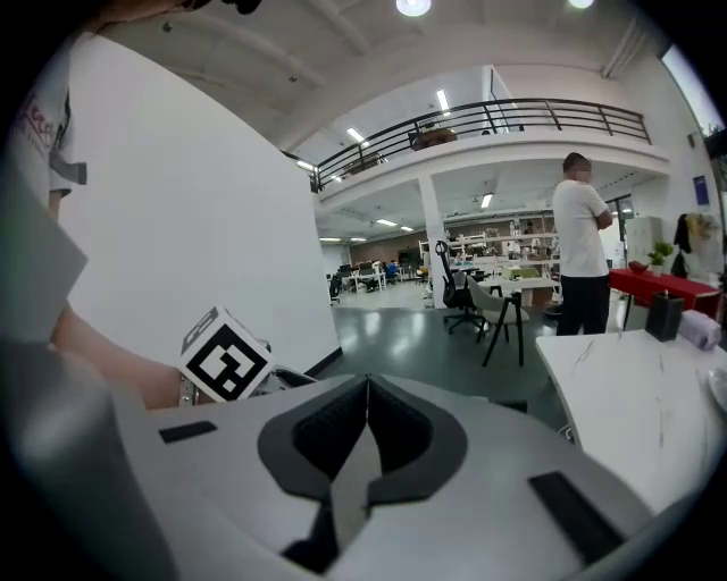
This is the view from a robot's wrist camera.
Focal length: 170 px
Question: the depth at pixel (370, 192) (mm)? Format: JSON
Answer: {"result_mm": 2881}

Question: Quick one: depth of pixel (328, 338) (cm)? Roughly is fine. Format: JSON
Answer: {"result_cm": 170}

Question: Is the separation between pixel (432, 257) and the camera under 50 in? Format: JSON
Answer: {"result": false}

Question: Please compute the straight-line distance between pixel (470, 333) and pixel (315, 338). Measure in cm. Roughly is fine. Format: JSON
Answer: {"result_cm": 174}

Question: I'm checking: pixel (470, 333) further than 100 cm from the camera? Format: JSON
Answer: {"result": true}

